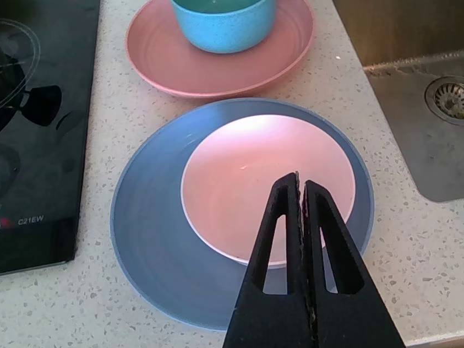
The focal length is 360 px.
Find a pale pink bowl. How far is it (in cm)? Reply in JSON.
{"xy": [250, 164], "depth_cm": 28.9}
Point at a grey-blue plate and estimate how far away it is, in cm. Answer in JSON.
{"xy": [151, 242], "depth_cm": 27.0}
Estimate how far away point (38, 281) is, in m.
0.273
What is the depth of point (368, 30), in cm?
58.8
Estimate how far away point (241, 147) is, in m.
0.281
